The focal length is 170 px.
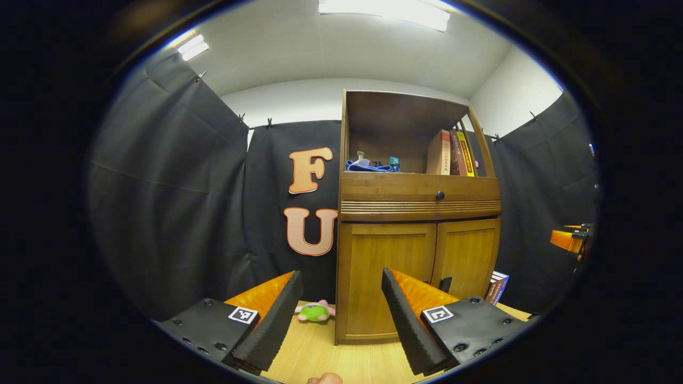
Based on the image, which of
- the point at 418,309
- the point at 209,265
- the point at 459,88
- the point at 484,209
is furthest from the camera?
the point at 459,88

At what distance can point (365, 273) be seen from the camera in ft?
1.453

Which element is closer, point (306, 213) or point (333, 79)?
point (306, 213)

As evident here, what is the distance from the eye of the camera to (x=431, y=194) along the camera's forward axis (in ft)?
1.526

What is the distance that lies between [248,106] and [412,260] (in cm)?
256.1

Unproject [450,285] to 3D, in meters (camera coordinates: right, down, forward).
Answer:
(0.368, 0.351, 0.408)

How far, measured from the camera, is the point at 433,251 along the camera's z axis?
0.444m

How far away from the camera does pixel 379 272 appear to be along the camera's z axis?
44.2cm

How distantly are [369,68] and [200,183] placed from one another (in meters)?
2.439

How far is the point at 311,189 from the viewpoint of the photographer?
42.27 inches

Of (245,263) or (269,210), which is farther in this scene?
(269,210)

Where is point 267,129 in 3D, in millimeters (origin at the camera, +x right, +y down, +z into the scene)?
(-601, -600, 1212)

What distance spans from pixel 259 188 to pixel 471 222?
1201mm

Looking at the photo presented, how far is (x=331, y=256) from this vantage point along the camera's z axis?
98.8 cm

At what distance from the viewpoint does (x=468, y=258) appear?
429 millimetres

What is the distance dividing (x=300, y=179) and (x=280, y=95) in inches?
66.21

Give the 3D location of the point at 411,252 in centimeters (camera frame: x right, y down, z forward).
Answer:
(20.7, 19.5, 44.8)

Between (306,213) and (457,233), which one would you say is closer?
(457,233)

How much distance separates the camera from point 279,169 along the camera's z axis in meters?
1.121

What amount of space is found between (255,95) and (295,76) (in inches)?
26.30

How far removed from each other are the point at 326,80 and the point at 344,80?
257mm

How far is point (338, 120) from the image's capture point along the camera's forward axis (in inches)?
48.56

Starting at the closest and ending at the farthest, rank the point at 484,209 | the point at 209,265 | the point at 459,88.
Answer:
the point at 484,209 → the point at 209,265 → the point at 459,88
